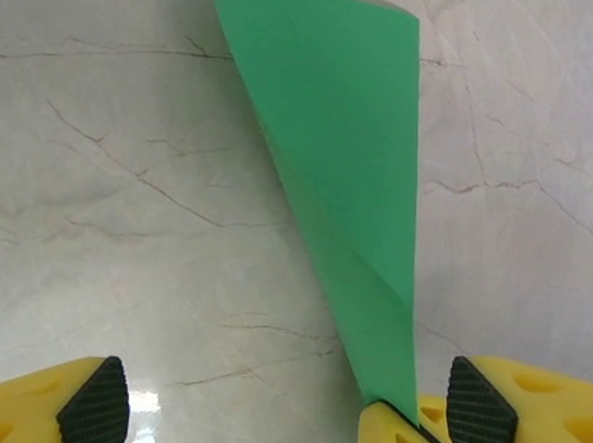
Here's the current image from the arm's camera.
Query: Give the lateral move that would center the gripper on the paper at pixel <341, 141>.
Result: 18 mm to the right
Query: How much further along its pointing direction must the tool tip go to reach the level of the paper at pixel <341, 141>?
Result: About 99 mm
